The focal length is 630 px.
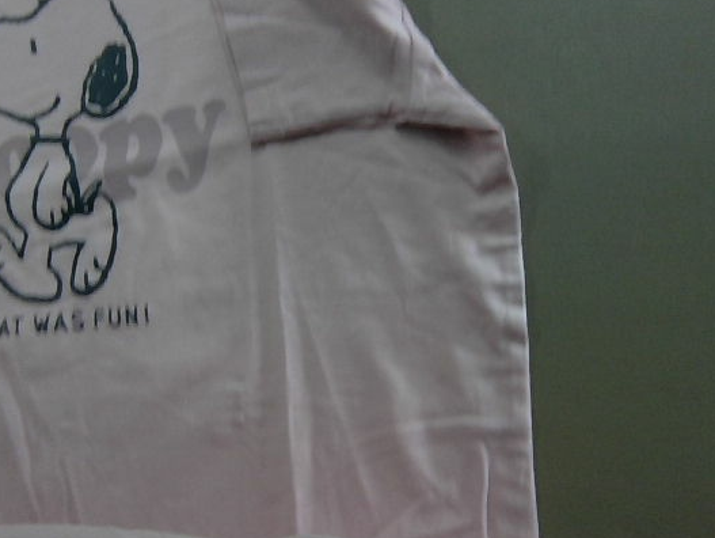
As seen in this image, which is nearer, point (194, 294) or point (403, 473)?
point (403, 473)

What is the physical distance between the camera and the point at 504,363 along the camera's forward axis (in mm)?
284

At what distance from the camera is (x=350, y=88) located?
1.008 ft

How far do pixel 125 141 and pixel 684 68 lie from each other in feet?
0.888

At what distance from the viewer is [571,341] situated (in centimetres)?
27.9

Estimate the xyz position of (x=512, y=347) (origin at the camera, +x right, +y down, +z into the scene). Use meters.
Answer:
(0.069, 0.035, 0.284)

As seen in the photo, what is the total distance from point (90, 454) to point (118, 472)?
0.019 metres

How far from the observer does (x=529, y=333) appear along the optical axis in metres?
0.283

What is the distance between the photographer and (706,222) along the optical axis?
272 millimetres

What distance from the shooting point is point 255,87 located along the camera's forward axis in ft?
1.036

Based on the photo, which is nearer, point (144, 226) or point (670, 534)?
point (670, 534)

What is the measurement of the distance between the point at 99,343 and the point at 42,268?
54 millimetres

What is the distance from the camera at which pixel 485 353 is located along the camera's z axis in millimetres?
286

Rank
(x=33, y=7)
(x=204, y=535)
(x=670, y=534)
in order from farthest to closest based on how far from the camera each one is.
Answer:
1. (x=33, y=7)
2. (x=204, y=535)
3. (x=670, y=534)

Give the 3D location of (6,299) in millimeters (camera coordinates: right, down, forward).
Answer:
(-194, 17, 340)

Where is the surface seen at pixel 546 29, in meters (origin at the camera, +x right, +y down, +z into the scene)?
(0.086, -0.110, 0.291)

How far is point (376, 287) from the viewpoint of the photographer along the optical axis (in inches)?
11.71

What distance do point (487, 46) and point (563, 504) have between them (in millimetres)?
209

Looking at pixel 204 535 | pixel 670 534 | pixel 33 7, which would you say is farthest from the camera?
pixel 33 7

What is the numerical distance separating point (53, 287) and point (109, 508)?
0.396 feet

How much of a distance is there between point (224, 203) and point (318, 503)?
0.154 m

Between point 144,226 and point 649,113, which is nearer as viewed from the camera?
point 649,113

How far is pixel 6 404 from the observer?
1.101 ft
